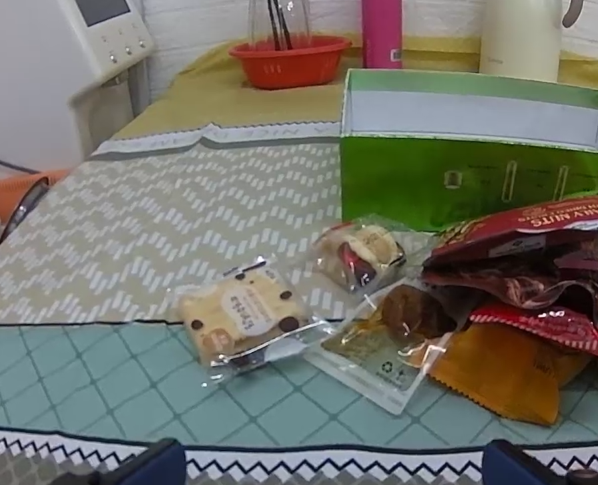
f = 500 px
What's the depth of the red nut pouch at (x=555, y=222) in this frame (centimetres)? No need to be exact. 23 cm.
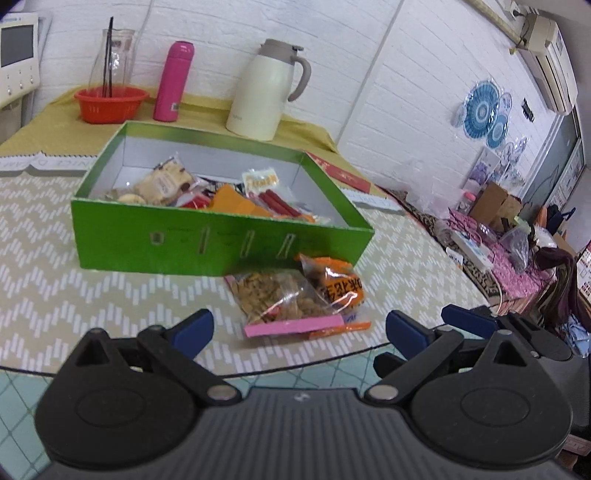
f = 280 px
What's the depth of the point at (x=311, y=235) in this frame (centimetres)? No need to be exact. 25 cm.
